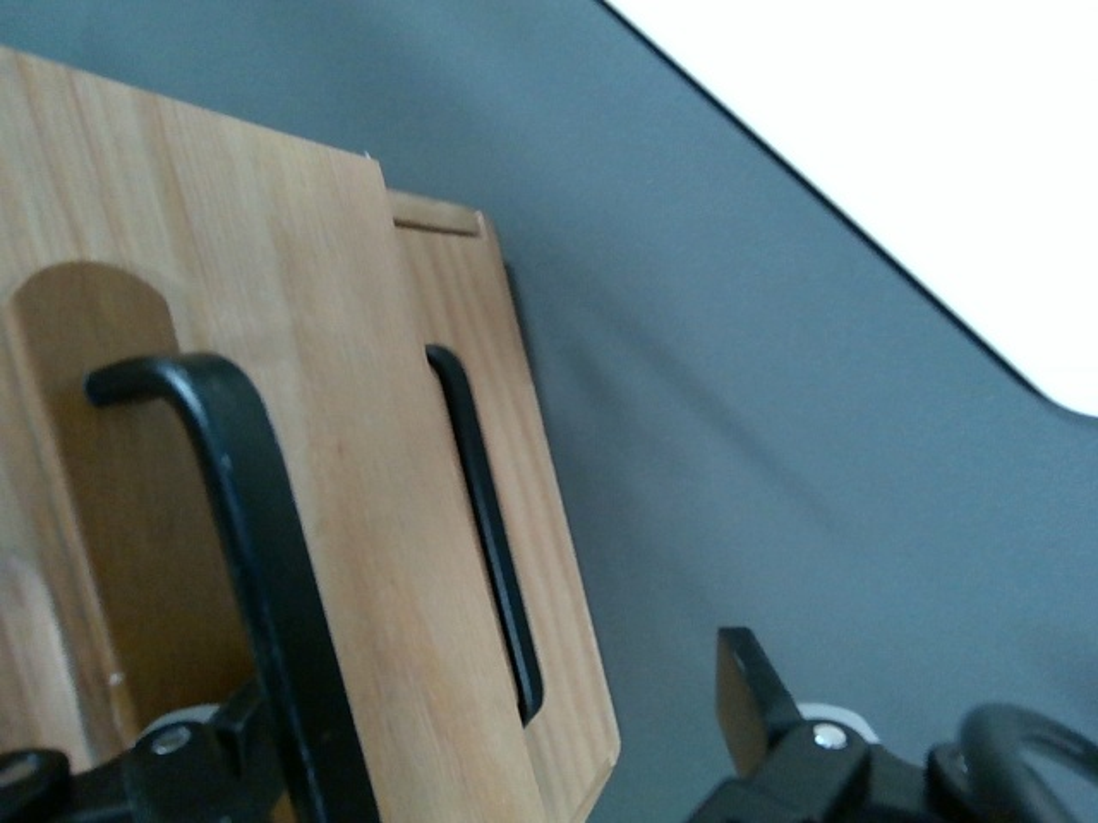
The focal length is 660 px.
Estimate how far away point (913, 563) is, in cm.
32.5
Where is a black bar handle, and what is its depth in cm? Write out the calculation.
Location: (443, 360)
Edge pixels: (442, 345), (536, 711)
Apparent size = √((536 − 442)² + (711 − 345)²) = 378 px
Actual size ≈ 15.8 cm
Depth = focal length × actual size ÷ apparent size = 660 × 15.8 ÷ 378 = 27.6 cm
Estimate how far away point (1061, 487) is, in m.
0.29
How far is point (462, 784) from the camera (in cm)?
20.3
